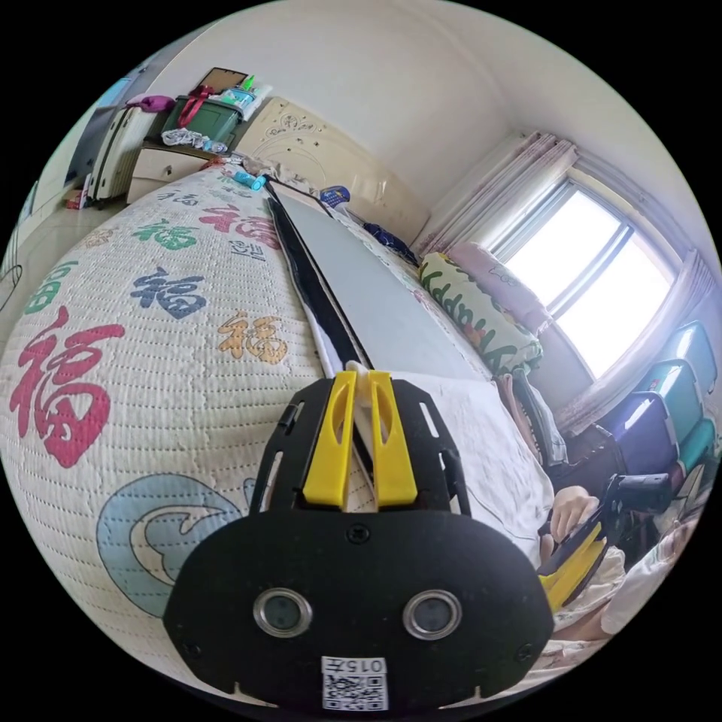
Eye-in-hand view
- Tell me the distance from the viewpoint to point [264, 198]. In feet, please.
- about 2.4 ft
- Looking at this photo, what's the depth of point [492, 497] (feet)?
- about 1.0 ft
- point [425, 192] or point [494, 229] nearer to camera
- point [494, 229]
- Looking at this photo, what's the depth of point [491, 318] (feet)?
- about 4.4 ft
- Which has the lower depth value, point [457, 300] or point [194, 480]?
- point [194, 480]
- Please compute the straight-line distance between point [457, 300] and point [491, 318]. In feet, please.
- about 1.0 ft
